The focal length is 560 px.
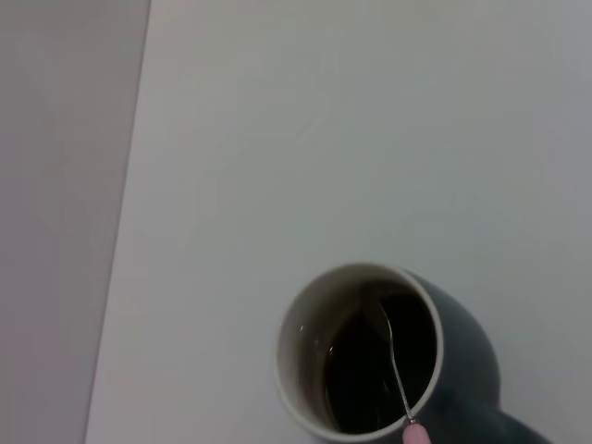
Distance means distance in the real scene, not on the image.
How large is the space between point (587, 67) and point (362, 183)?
0.146 m

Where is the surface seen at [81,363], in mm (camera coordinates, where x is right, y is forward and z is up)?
(-158, 432, -106)

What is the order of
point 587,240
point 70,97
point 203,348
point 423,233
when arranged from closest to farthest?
point 587,240 < point 423,233 < point 203,348 < point 70,97

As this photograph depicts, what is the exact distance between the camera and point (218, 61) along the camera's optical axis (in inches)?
20.06

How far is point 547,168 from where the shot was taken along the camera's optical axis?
1.033ft

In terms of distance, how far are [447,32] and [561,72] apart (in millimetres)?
87

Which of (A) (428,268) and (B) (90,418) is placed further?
(B) (90,418)

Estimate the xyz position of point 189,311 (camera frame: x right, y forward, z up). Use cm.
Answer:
(-7.4, 41.7, -6.4)

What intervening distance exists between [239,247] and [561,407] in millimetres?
230

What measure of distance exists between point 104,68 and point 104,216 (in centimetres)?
14.3

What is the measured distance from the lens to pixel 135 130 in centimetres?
53.4

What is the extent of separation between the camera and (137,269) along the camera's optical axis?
462 mm

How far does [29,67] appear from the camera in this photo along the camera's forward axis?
1.450 feet

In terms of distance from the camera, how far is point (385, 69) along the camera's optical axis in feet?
1.324

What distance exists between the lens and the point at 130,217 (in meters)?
0.489

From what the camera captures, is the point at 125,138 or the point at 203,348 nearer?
the point at 203,348

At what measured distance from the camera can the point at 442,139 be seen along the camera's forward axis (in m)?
0.357

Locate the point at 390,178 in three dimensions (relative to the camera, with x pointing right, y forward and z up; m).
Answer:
(0.065, 0.365, 0.030)

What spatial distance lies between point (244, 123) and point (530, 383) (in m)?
0.287

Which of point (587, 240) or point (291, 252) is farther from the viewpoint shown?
point (291, 252)

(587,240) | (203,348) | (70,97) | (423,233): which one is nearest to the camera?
(587,240)

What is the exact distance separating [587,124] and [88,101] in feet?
1.270

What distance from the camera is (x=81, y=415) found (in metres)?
0.422
